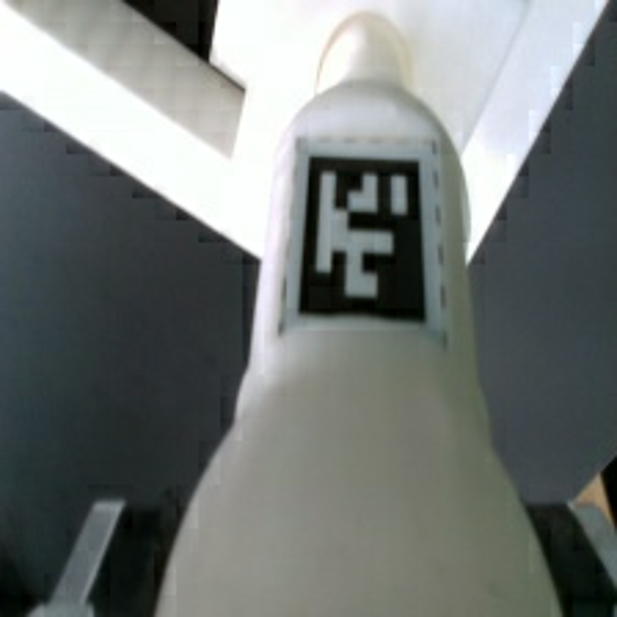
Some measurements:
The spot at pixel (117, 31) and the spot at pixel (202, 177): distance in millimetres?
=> 42 millimeters
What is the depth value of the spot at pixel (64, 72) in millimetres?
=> 149 millimeters
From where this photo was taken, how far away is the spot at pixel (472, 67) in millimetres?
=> 145 millimeters
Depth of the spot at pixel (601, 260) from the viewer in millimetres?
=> 206 millimeters
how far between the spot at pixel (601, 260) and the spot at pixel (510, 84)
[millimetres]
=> 100 millimeters
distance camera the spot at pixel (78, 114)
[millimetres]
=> 155 millimeters
